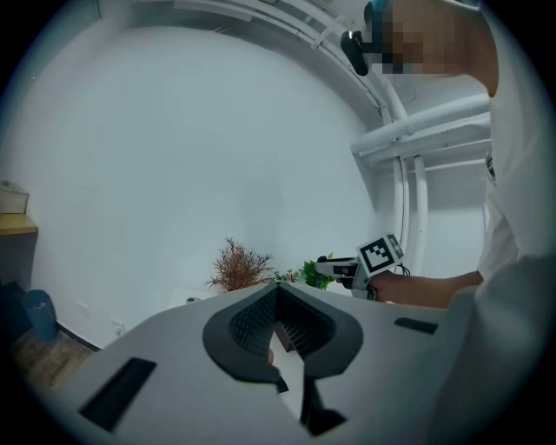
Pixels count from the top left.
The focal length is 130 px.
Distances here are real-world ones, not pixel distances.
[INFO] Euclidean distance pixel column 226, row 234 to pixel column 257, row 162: 15 inches
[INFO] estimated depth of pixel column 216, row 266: 21 inches
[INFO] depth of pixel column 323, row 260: 13 inches
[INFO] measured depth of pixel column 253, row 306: 3 inches
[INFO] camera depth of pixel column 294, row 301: 3 inches
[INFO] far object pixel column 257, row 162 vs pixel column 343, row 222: Pixel column 343, row 222
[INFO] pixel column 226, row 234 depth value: 22 inches
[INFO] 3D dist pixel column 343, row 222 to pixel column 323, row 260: 28 inches
